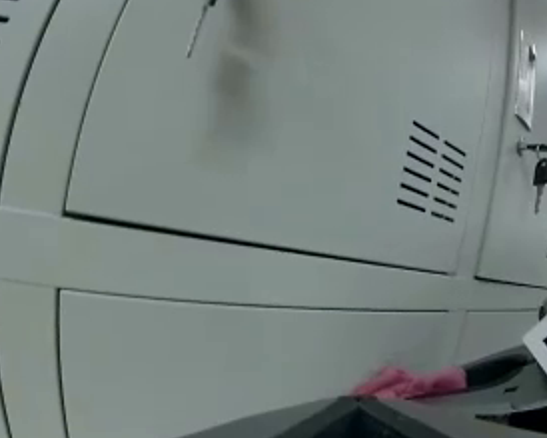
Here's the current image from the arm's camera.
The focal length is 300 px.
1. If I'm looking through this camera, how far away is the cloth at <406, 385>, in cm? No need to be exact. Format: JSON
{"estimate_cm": 17}
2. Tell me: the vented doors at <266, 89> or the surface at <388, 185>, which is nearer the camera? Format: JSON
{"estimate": "vented doors at <266, 89>"}
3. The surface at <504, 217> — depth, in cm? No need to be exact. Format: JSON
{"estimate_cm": 24}
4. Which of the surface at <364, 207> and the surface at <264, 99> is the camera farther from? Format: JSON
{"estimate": "surface at <364, 207>"}
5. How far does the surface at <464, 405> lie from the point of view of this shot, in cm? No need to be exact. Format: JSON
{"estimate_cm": 13}
